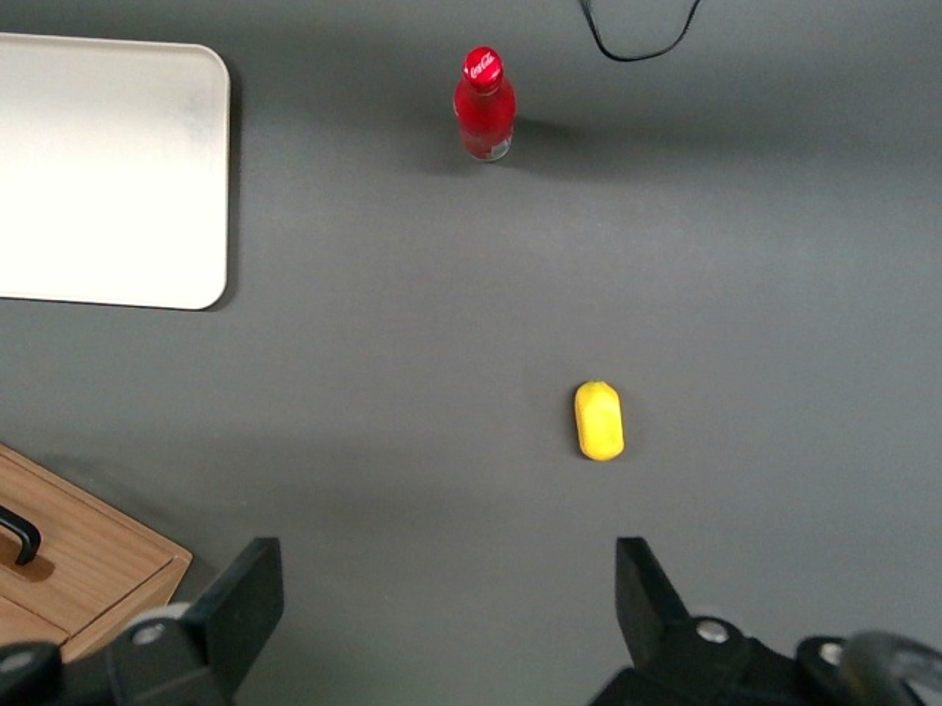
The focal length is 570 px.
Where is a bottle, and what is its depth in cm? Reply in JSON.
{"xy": [486, 102], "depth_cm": 42.5}
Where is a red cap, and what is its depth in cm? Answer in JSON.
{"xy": [482, 65], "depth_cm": 39.3}
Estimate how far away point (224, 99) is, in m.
0.574
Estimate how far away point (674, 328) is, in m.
0.590
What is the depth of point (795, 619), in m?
0.620
